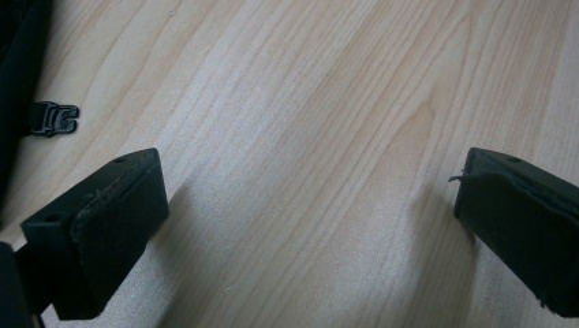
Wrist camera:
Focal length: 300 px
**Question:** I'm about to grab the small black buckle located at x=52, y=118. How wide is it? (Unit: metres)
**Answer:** 0.016m

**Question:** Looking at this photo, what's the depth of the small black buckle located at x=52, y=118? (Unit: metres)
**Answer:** 0.106m

